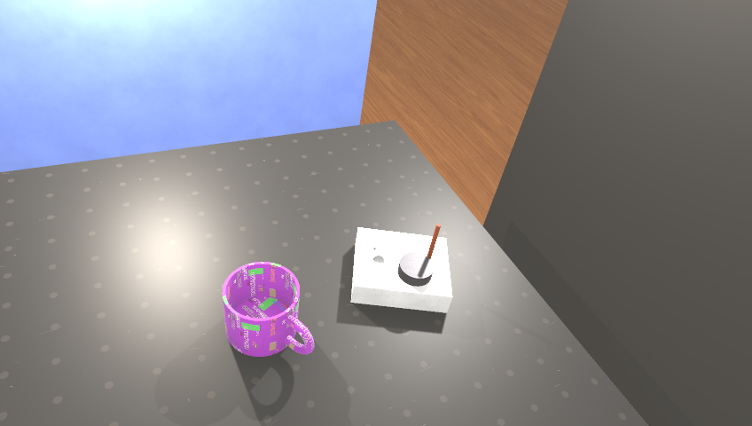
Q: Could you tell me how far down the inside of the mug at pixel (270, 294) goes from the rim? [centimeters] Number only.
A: 5.9
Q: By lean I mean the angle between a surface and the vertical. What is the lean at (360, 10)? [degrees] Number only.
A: 0
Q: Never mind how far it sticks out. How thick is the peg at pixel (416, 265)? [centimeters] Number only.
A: 4.3
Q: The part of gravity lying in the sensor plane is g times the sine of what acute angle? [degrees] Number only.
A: 49
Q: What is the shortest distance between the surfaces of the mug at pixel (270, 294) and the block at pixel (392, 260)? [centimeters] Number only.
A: 7.1
